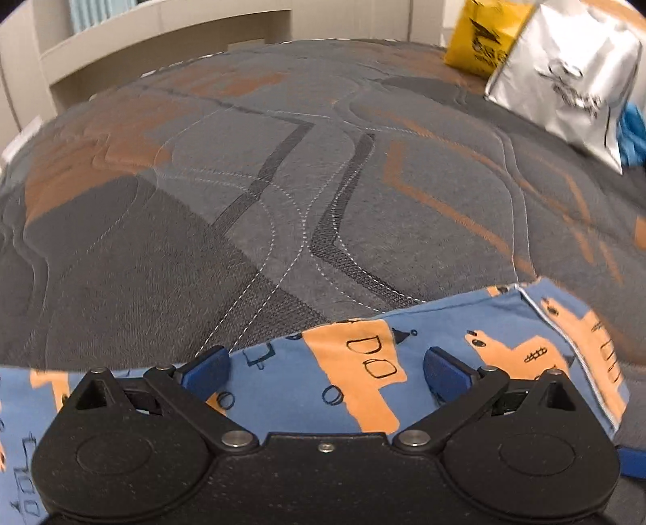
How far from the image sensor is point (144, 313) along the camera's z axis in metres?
0.176

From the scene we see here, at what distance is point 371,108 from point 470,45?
478 mm

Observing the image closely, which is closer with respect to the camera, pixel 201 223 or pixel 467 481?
pixel 467 481

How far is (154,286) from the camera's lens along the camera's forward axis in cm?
19.0

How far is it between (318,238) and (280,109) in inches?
11.32

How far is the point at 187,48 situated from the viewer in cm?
128.5

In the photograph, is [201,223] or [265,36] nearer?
[201,223]

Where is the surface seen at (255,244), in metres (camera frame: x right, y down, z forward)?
(-0.054, -0.026, 0.215)

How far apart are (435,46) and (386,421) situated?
1538 mm

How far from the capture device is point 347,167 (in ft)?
0.930

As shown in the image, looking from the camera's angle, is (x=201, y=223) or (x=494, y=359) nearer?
(x=494, y=359)

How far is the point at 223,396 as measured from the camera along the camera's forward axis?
0.420ft

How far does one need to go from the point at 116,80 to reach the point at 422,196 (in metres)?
2.045

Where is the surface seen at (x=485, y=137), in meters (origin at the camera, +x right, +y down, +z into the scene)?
(0.229, -0.208, 0.361)

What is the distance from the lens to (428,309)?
17.3 centimetres

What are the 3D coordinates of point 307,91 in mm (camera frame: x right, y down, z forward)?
(-38, -330, 450)

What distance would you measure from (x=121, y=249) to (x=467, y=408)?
270 mm

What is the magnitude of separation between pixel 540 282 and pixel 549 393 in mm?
143

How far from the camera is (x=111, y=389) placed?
71 mm

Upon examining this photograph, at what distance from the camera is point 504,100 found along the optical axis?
0.447 meters

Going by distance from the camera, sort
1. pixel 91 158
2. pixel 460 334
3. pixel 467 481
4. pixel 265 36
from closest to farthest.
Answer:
pixel 467 481 → pixel 460 334 → pixel 91 158 → pixel 265 36

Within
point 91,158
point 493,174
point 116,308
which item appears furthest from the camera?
point 91,158

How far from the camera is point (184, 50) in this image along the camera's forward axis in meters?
1.283
